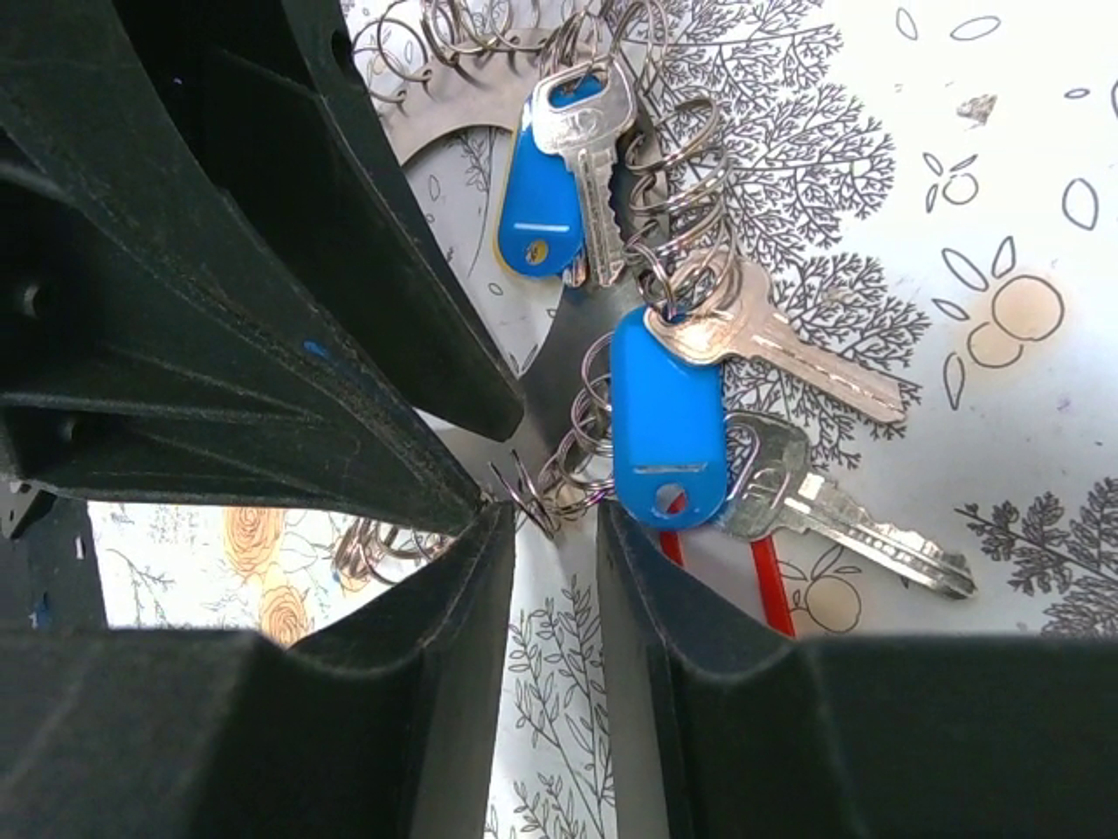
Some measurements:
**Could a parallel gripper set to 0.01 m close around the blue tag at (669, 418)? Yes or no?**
no

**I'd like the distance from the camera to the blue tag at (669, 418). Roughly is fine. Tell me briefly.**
Seen from the camera, the blue tag at (669, 418) lies at a depth of 5 in.

